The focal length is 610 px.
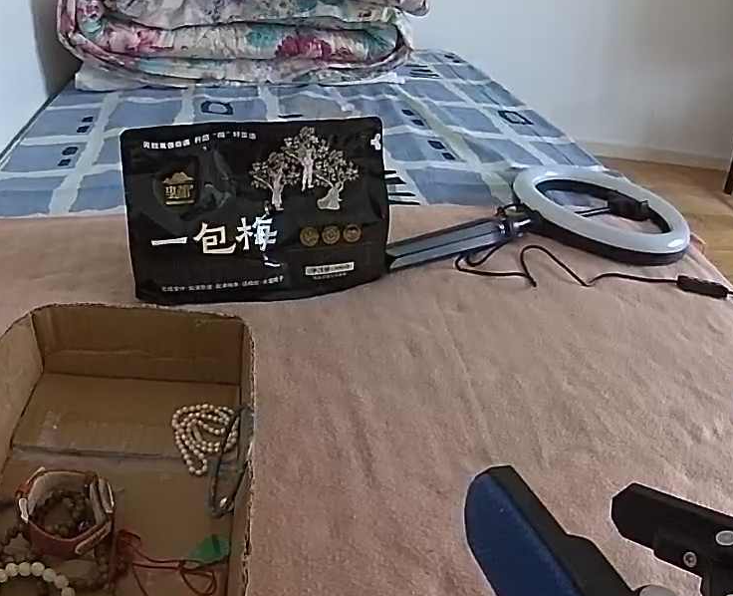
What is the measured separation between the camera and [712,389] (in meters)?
0.504

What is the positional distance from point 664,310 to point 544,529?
599 millimetres

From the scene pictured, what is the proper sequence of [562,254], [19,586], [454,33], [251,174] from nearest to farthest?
[19,586]
[251,174]
[562,254]
[454,33]

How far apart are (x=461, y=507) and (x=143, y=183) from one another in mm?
352

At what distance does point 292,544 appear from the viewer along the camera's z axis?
1.113ft

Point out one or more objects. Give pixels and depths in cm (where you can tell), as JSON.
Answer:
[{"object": "green pendant", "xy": [210, 548], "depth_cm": 32.1}, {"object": "white bead string", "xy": [197, 437]}, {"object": "folded floral quilt", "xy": [240, 3], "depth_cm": 109.4}, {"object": "ring light", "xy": [604, 212]}, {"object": "black snack bag", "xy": [255, 227], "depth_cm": 52.5}]

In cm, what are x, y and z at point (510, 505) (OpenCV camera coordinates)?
(2.5, 3.3, 9.4)

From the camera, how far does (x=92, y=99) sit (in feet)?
3.487

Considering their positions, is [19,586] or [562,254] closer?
[19,586]

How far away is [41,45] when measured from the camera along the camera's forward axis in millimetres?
1020

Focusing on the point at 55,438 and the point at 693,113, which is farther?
the point at 693,113

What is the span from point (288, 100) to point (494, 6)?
3.065ft

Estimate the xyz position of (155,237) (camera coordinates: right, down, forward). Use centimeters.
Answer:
(-17.4, -5.1, 48.9)

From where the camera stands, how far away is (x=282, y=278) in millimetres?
548

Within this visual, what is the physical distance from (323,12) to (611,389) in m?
0.950

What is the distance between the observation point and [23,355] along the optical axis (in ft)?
1.251

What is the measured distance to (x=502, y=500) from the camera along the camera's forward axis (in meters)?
0.096

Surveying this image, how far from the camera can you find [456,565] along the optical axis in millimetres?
340
